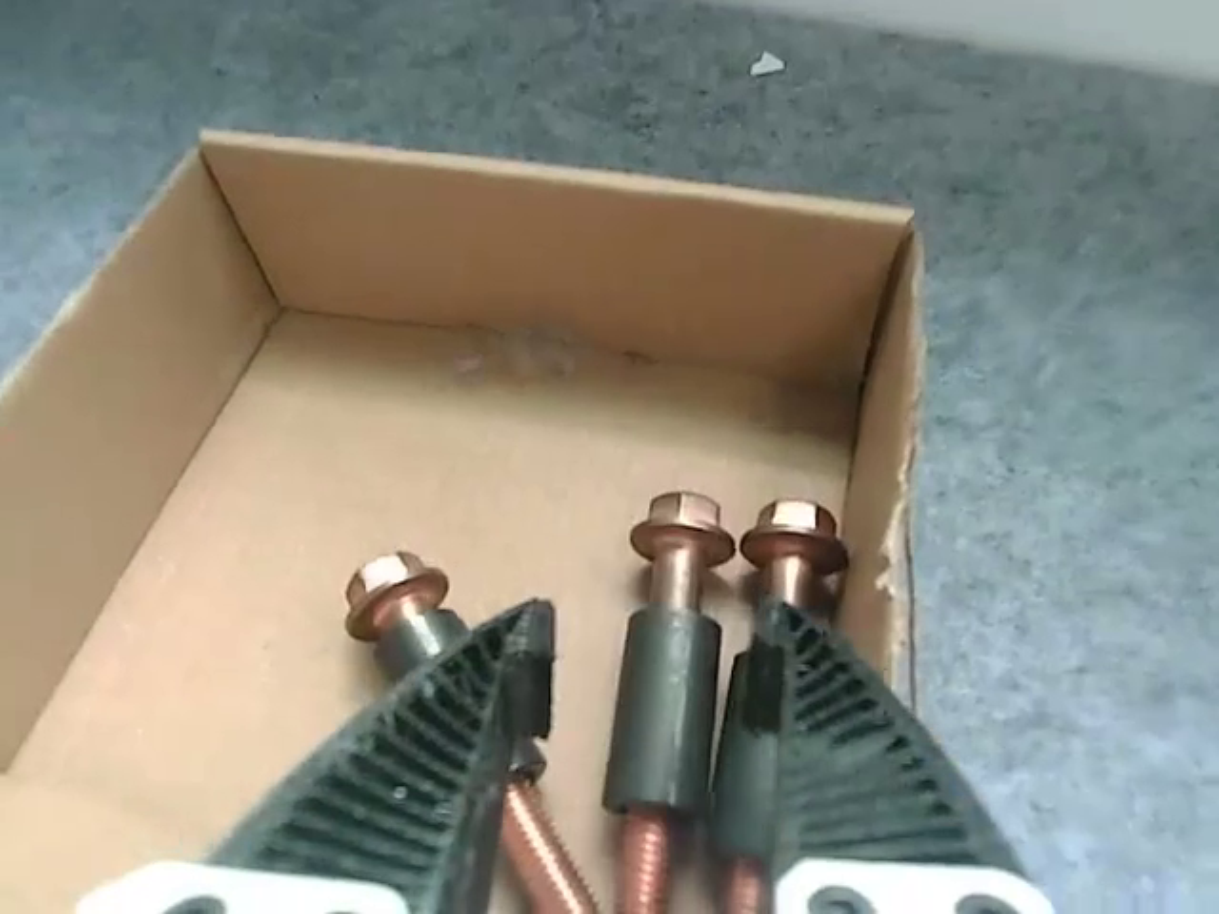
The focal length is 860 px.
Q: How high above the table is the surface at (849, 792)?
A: 0.07 m
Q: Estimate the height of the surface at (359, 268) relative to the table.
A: 0.02 m
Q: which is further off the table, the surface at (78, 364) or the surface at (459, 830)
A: The surface at (459, 830)
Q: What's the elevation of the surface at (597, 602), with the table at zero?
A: 0.00 m
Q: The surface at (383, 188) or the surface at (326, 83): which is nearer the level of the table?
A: The surface at (326, 83)
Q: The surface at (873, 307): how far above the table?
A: 0.03 m
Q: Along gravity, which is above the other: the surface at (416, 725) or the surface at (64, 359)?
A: The surface at (416, 725)
